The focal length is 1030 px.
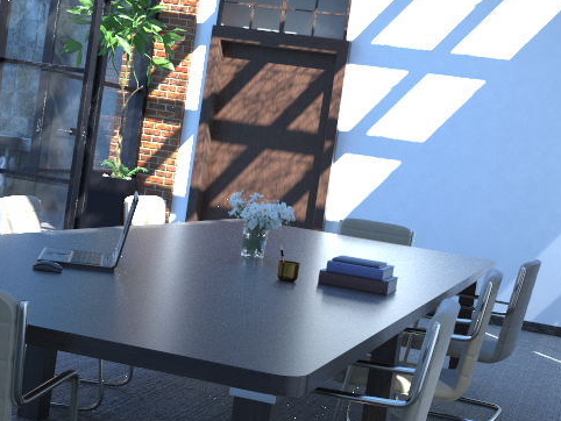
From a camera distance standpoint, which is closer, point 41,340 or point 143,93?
point 41,340

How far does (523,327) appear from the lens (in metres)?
9.36

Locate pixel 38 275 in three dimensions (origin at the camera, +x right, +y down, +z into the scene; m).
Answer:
(-0.80, 0.21, 3.50)

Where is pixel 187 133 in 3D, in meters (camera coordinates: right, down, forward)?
(-0.92, -0.77, 10.34)

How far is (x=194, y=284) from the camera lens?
12.4 ft

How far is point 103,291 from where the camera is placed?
3343 millimetres

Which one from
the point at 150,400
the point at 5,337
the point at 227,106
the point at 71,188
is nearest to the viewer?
the point at 5,337

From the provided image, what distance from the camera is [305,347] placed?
9.39ft

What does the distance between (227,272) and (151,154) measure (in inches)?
249

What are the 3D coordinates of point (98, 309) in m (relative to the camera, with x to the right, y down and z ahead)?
(-0.52, 0.29, 3.01)

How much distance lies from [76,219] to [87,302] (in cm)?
657

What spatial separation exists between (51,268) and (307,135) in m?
6.58

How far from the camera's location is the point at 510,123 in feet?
30.7

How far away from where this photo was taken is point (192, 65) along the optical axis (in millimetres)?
10317

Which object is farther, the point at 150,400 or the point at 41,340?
the point at 150,400

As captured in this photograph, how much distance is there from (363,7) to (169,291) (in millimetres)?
6729

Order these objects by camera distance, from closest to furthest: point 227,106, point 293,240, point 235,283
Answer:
point 235,283, point 293,240, point 227,106

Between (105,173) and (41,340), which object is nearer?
(41,340)

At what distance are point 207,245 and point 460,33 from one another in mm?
5137

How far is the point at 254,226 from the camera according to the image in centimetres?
486

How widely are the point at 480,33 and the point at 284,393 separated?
24.6 feet

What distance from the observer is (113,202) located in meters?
8.86

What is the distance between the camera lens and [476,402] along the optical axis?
19.9ft
